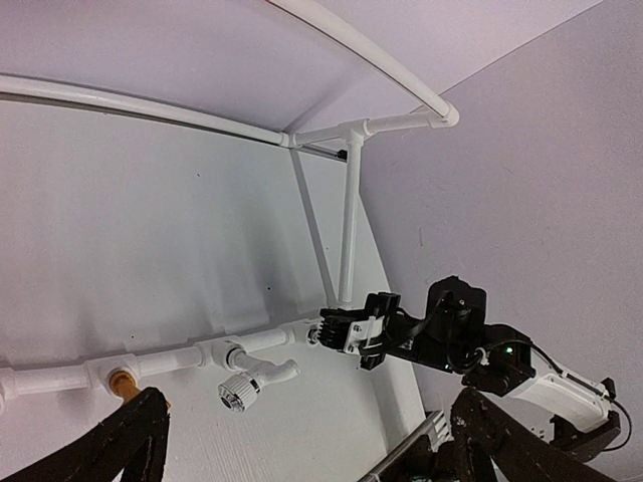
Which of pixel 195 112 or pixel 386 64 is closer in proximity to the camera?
pixel 386 64

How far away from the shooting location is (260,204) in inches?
24.42

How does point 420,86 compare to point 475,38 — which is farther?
point 475,38

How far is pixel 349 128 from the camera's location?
0.63 m

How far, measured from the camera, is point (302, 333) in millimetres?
515

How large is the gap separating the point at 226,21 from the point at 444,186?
23.41 inches

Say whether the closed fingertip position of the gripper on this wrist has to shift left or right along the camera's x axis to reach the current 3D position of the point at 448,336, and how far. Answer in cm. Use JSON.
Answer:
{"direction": "right", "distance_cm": 15.5}

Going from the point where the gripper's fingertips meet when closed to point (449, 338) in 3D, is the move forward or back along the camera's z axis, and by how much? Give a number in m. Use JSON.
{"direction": "forward", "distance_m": 0.265}

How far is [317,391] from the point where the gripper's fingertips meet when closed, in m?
0.50

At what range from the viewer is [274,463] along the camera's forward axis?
1.418ft

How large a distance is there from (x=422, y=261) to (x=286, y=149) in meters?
0.42

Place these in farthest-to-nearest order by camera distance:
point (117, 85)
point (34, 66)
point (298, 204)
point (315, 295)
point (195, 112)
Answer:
1. point (298, 204)
2. point (315, 295)
3. point (195, 112)
4. point (117, 85)
5. point (34, 66)

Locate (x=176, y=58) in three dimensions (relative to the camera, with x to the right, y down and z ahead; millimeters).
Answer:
(-209, -269, 449)

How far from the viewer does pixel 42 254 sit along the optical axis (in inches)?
12.68

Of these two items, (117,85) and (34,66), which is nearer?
(34,66)

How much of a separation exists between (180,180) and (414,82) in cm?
37.7

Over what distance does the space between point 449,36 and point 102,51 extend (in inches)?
23.91

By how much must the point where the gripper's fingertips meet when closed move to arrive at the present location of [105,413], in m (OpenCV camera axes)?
(-0.240, 0.155, 0.215)

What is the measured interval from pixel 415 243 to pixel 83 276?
71.0 centimetres

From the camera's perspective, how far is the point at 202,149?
56.7 cm

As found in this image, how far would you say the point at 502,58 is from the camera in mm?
650

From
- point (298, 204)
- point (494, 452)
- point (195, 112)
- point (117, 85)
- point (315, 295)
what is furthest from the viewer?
point (298, 204)

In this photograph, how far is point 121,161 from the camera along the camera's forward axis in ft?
1.46

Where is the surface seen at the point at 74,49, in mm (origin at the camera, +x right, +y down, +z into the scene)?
(-332, -258, 349)

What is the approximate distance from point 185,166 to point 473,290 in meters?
0.46

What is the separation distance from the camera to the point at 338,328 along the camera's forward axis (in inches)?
14.30

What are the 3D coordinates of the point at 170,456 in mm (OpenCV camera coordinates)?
(-177, 276, 339)
